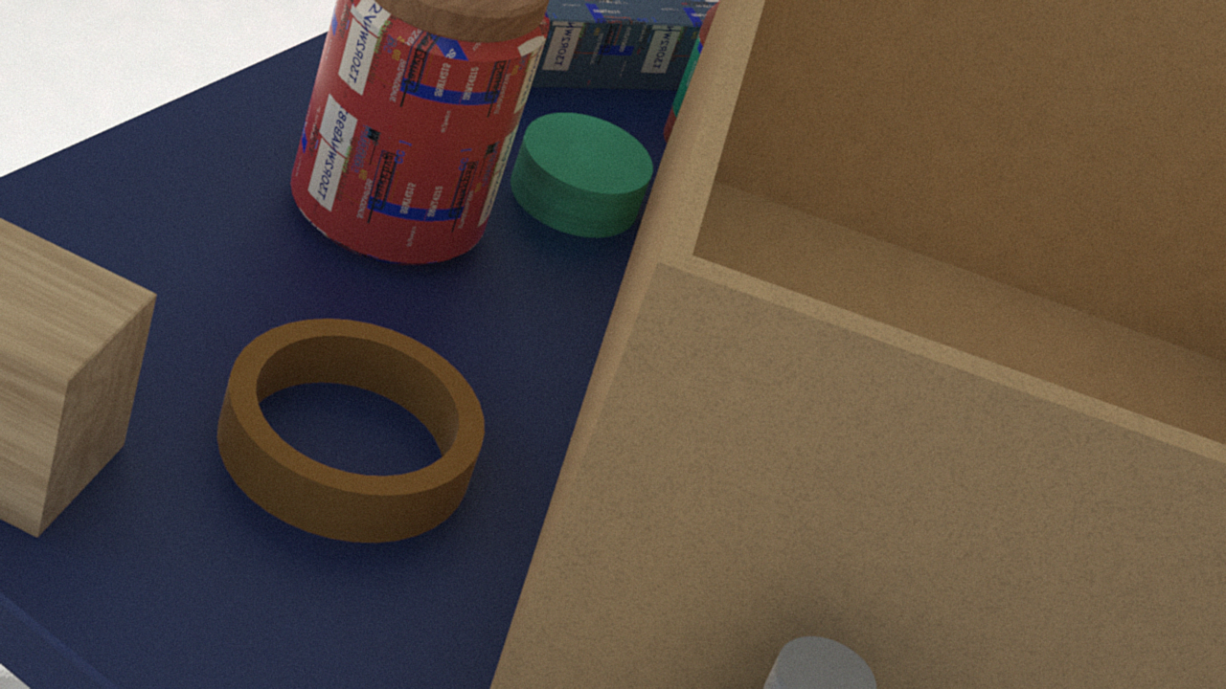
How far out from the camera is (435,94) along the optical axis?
0.93m

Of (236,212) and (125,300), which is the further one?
(236,212)

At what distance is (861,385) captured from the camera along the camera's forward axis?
26.18 inches

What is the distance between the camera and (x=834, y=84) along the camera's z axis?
1.06m

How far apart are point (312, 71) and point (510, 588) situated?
31.9 cm

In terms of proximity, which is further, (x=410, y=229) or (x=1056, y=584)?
(x=410, y=229)

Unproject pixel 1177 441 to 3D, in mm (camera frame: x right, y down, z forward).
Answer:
(156, 27, 659)

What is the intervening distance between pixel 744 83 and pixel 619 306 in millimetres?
192

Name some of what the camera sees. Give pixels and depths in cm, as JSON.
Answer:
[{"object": "cylinder", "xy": [580, 174], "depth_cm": 103.1}]

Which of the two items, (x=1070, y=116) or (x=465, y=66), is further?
(x=1070, y=116)

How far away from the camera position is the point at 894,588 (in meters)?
0.71

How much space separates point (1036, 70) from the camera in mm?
1035

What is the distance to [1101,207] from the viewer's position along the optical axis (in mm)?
1068

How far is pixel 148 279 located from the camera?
933 mm

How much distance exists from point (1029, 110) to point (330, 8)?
178.9 cm

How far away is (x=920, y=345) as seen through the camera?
25.95 inches

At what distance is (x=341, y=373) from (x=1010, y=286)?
0.34m

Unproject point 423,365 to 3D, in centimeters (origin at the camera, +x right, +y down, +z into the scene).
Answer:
(-7.2, 0.8, 90.3)
